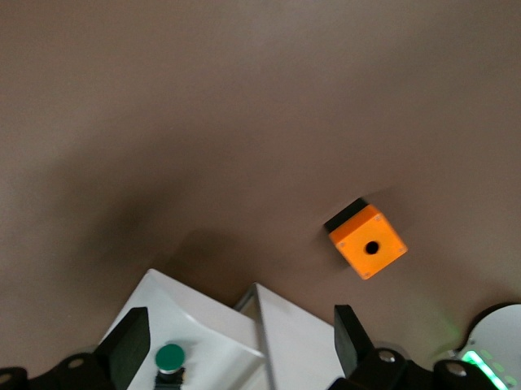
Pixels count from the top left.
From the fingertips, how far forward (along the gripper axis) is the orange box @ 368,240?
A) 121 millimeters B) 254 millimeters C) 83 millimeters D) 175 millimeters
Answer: B
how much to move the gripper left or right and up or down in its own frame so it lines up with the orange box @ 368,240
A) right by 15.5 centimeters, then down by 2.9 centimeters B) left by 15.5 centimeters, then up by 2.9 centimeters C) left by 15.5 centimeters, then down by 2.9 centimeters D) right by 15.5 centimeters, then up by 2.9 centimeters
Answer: A
